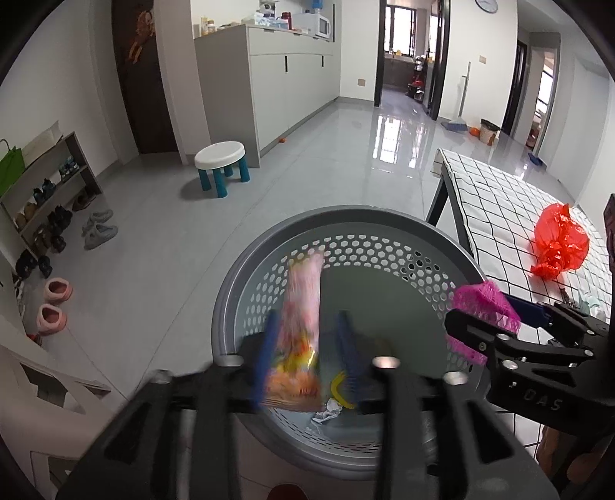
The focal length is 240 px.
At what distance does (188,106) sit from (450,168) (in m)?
1.405

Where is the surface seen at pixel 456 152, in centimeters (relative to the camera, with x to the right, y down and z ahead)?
(134.4, -95.2, 166.7)

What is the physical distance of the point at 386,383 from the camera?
6.7cm

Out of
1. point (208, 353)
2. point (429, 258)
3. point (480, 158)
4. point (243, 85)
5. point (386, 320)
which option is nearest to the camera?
point (429, 258)

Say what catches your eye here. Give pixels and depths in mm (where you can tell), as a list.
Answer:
- crumpled white scrap (326, 415): 314 mm
- shoe rack (50, 185)
- grey perforated bin (345, 214): 262 mm

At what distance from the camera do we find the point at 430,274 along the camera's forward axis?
262mm

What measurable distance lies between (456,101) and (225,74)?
103.51 inches

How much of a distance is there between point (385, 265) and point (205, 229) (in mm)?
850

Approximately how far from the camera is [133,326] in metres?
0.635

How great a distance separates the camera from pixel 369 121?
1.985 meters

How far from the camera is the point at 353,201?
107.5cm

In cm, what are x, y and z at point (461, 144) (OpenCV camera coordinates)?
(157.3, -115.9, 183.9)

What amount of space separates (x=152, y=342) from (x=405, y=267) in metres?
0.752

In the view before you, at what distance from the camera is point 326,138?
5.255 ft

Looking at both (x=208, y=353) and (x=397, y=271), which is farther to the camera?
(x=208, y=353)

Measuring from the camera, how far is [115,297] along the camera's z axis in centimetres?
70.6

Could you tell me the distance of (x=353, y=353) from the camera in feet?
0.276

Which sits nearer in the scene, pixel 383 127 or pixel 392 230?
pixel 392 230
